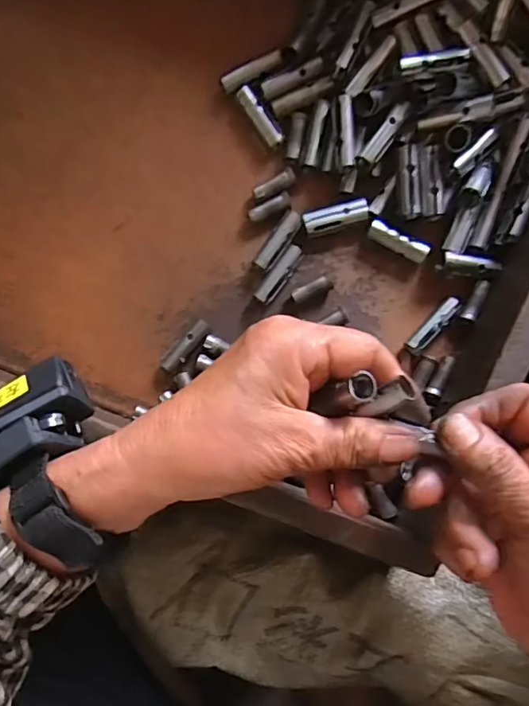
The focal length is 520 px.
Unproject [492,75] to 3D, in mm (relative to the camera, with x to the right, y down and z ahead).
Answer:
(117, -140, 320)

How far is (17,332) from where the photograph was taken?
0.327 meters

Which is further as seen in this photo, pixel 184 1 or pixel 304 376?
pixel 184 1

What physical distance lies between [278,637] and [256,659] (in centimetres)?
3.0

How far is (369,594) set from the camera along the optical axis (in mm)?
317

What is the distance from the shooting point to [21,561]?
0.205m

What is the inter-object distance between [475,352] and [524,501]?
13.1 centimetres

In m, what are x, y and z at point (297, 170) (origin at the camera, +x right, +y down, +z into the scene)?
(0.018, -0.102, 0.336)

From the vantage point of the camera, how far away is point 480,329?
12.91 inches

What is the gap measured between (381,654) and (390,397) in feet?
0.607

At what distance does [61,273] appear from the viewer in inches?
13.09

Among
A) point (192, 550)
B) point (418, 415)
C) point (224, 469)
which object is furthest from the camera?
point (192, 550)

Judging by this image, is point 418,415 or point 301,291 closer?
point 418,415

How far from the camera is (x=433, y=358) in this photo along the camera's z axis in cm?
33.1

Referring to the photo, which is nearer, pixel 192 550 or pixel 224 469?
pixel 224 469

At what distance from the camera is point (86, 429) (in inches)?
10.31

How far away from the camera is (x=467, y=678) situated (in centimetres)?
30.7

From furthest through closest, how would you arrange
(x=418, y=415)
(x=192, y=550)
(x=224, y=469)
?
(x=192, y=550)
(x=418, y=415)
(x=224, y=469)

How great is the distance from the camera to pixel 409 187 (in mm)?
322

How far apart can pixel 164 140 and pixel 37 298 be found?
0.406ft

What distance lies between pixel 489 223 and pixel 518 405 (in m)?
0.134

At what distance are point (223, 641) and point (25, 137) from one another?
338mm

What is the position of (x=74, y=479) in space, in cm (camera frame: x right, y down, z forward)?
(-8.0, 5.3, 20.7)
